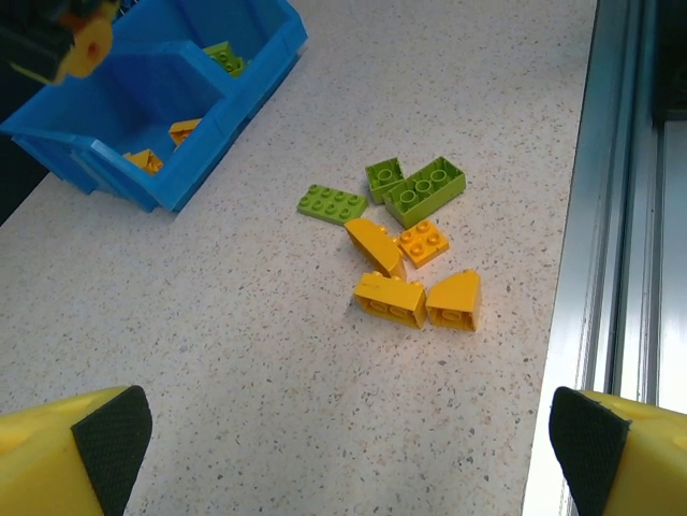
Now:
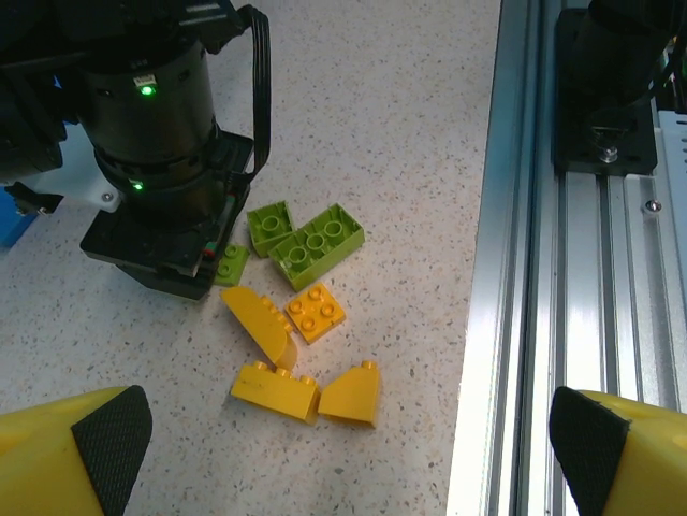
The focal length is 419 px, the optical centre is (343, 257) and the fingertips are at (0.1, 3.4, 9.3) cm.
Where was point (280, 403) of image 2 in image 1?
[393, 299]
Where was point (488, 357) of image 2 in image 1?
[582, 277]
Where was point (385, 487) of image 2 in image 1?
[483, 376]
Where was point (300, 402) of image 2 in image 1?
[410, 299]
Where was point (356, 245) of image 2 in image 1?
[458, 191]
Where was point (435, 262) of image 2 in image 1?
[530, 203]
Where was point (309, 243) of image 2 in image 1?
[418, 187]
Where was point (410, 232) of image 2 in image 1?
[507, 180]
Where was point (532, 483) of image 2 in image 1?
[625, 373]
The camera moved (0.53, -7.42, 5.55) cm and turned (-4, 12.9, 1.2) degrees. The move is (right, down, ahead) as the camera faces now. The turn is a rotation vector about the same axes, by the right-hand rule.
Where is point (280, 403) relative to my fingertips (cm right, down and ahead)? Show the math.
Same point in image 1: (393, 299)
Lens distortion: small
Without the rotation = (393, 299) rotated by (4, -12.9, -1.2) degrees = (299, 269)
Shift in y = 269 - 403 = -134 px
Pixels from centre = 269 - 257 = 12 px
Depth = (focal length × move down - pixels from centre × move ahead) / shift = (419 × (-7.42) - 12 × 5.55) / (-134) = (-3108.98 - 66.6) / (-134) = -3175.58 / (-134) = 23.7 cm
Right of the camera = (x - centre x) × depth / focal length = (280 - 343) × 23.7 / 419 = -3.6 cm
Down from the camera = (y - centre y) × depth / focal length = (403 - 257) × 23.7 / 419 = 8.3 cm
Offset = (right, down, depth) - fingertips = (-3.6, 8.3, 23.7) - (0.1, 3.4, 9.3) = (-3.7, 4.9, 14.4) cm
Between the fingers? no
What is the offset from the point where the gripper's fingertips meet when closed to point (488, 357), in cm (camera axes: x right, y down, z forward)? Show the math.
Same point in image 1: (582, 277)
Lens distortion: small
Without the rotation = (582, 277) rotated by (4, -12.9, -1.2) degrees = (469, 244)
Shift in y = 244 - 357 = -113 px
Pixels from centre = 244 - 257 = -13 px
Depth = (focal length × move down - pixels from centre × move ahead) / shift = (419 × (-7.42) - (-13) × 5.55) / (-113) = (-3108.98 - (-72.15)) / (-113) = -3036.83 / (-113) = 26.9 cm
Right of the camera = (x - centre x) × depth / focal length = (488 - 343) × 26.9 / 419 = 9.3 cm
Down from the camera = (y - centre y) × depth / focal length = (357 - 257) × 26.9 / 419 = 6.4 cm
Offset = (right, down, depth) - fingertips = (9.3, 6.4, 26.9) - (0.1, 3.4, 9.3) = (9.2, 3.0, 17.6) cm
Between the fingers? no
